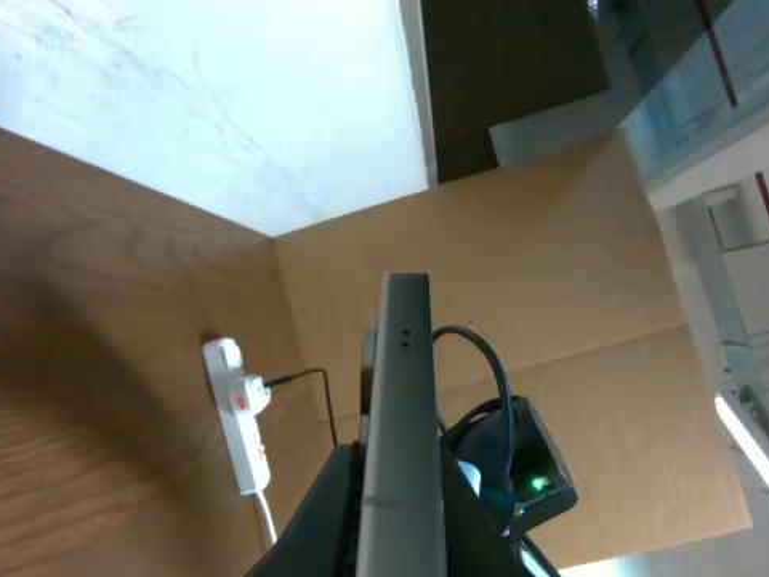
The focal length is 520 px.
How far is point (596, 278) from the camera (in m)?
1.040
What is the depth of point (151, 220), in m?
0.653
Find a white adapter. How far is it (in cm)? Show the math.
Location: (239, 391)
Edges: (227, 338), (266, 484)
Apparent size = sqrt((266 - 227)^2 + (484 - 338)^2) = 151 px
True size ≈ 20.5 cm
Depth = focal length * true size / apparent size = 520 * 20.5 / 151 = 70.6 cm
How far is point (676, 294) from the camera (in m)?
1.020
